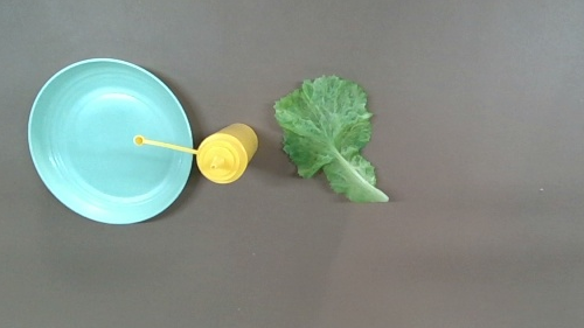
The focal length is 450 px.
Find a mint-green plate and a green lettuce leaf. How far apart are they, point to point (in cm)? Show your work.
Mint-green plate: pixel (110, 141), depth ≈ 56.0 cm
Green lettuce leaf: pixel (327, 133), depth ≈ 53.9 cm
Difference in the image plane ≈ 26.9 cm
Depth difference = 56.0 - 53.9 = 2.1 cm
Straight-line distance = √(difference in the image plane² + depth difference²) = √(26.9² + 2.1²) = 27.0 cm
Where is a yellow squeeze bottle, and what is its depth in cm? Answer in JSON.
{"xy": [226, 152], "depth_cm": 41.5}
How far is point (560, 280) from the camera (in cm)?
60.5
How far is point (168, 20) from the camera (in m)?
0.531
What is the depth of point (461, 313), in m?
0.616
